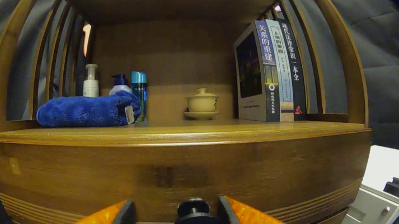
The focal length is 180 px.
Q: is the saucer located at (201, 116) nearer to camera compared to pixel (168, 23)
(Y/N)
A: Y.
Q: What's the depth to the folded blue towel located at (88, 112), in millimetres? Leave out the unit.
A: 263
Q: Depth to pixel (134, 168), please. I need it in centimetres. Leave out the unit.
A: 14.0
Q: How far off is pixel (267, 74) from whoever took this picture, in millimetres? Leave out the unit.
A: 354
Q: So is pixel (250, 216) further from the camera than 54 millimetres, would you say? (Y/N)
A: Y.
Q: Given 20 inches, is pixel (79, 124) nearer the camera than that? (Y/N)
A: Y.
